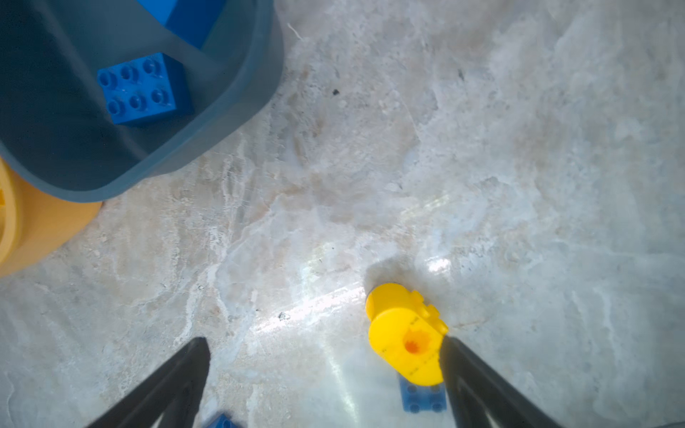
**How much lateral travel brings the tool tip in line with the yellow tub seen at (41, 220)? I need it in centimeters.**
17.0 to the left

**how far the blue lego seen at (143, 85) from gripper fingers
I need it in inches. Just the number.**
7.1

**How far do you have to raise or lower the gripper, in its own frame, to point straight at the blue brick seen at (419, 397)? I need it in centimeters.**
10.8 down

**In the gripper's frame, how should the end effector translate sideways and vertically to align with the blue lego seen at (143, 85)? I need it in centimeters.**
11.3 to the left and 8.8 up

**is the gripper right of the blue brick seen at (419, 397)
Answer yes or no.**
no

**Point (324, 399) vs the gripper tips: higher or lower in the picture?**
lower

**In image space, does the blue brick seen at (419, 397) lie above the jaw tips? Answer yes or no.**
no

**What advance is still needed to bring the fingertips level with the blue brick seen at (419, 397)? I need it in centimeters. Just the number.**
4.0

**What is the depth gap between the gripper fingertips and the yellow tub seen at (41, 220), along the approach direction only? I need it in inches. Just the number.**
2.7

